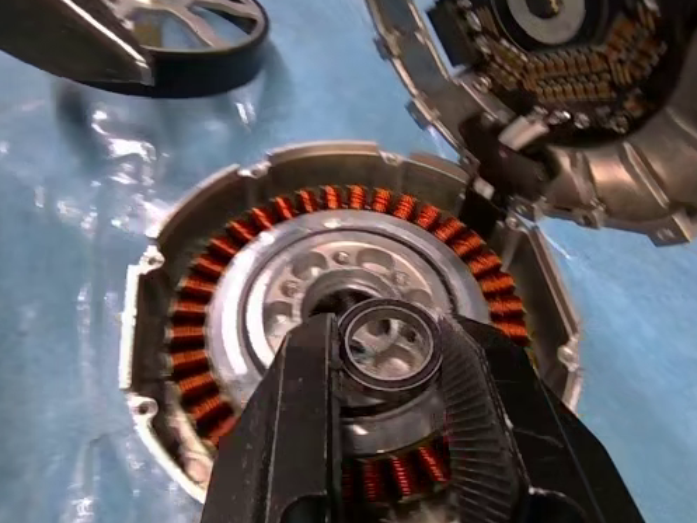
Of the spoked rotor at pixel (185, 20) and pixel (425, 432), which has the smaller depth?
pixel (425, 432)
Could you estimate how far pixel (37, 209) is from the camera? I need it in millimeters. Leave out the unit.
172
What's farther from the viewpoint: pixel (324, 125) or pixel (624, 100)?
pixel (324, 125)
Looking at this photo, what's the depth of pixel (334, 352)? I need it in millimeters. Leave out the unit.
84
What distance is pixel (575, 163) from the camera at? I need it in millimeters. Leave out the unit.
109
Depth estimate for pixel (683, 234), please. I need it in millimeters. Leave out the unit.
93
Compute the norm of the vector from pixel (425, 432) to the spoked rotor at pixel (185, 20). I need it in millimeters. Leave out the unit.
154
